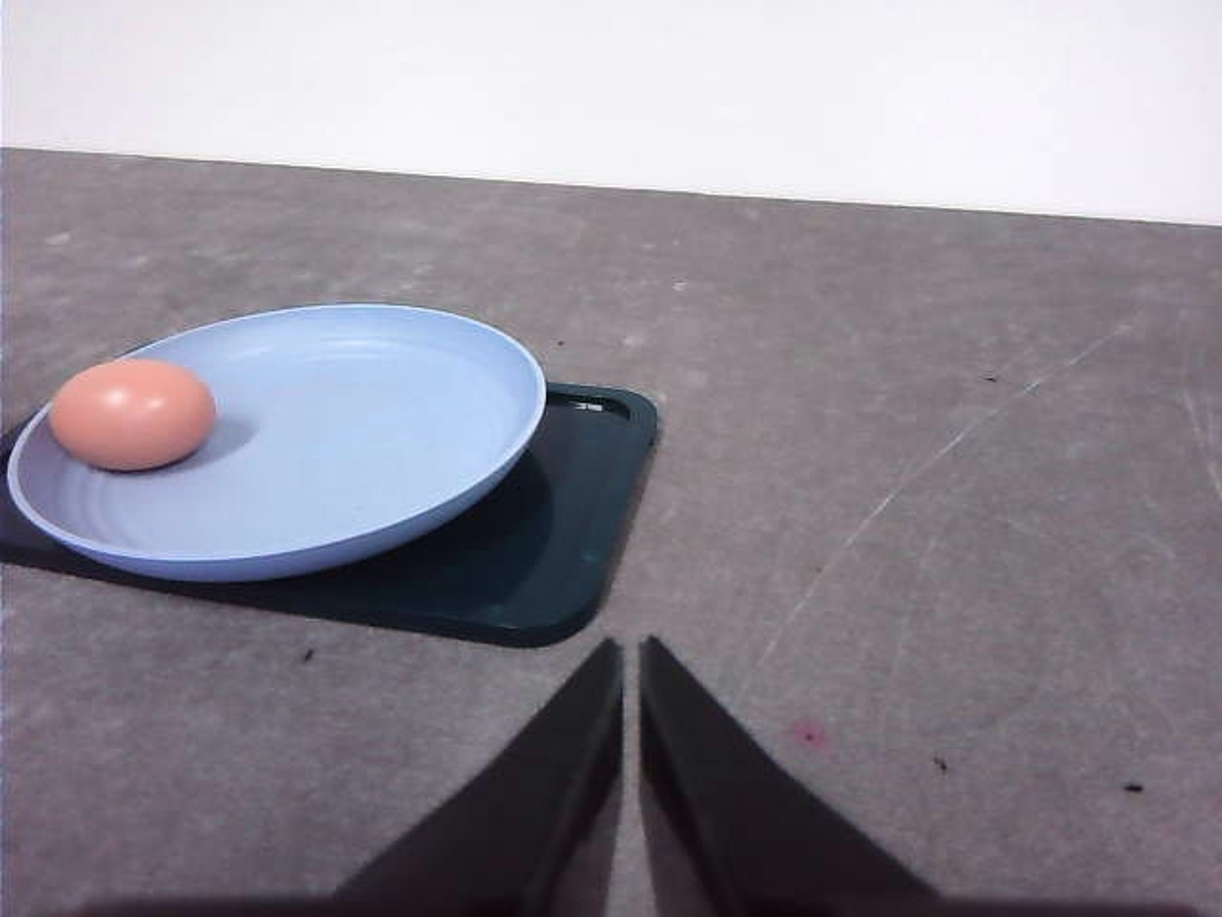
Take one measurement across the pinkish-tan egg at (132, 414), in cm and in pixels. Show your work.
Real size ≈ 4.3 cm
Edges: (132, 360), (132, 469)
Size in the image = 469 − 360 = 109 px
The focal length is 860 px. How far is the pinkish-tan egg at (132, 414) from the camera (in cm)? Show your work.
Depth = focal length × real size / size in the image = 860 × 4.3 / 109 = 33.9 cm
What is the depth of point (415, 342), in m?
0.419
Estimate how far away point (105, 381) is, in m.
0.332
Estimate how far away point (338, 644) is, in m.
0.283
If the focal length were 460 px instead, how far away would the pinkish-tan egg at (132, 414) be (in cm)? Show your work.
Depth = focal length × real size / size in the image = 460 × 4.3 / 109 = 18.1 cm
